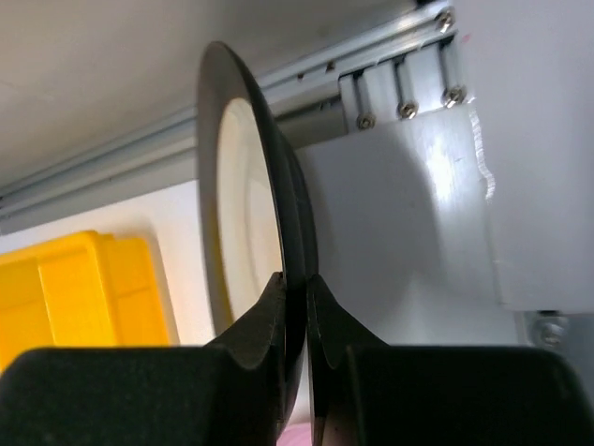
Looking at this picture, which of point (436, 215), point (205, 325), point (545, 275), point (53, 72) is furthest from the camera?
point (205, 325)

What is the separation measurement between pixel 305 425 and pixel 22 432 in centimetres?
29.3

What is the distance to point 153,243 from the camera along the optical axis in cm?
35.3

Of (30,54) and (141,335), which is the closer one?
(30,54)

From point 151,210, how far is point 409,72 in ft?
0.83

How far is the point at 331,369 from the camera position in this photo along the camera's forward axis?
0.06 meters

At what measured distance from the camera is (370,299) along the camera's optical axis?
247 millimetres

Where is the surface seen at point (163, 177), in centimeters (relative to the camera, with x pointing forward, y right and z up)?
(34.7, -12.5, 4.2)

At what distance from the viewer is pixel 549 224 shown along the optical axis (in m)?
0.19

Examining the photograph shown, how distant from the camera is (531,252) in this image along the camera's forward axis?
0.634 ft

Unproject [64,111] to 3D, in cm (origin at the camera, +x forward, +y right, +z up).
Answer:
(32.9, -20.7, 9.9)

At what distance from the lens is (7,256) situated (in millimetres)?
354

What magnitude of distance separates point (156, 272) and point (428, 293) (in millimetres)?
253

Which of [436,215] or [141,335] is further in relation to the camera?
[141,335]

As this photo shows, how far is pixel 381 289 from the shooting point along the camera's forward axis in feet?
0.79

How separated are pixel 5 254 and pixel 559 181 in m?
0.45

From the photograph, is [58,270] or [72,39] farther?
[58,270]

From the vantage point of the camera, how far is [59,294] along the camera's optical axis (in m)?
0.45

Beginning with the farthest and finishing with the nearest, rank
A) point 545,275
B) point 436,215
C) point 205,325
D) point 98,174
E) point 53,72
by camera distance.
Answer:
point 98,174, point 205,325, point 53,72, point 436,215, point 545,275

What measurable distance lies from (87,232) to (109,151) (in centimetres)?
11.4

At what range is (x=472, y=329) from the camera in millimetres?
216

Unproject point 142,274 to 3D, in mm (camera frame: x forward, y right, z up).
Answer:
(350, -146, -48)

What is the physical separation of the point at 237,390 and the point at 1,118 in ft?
1.26
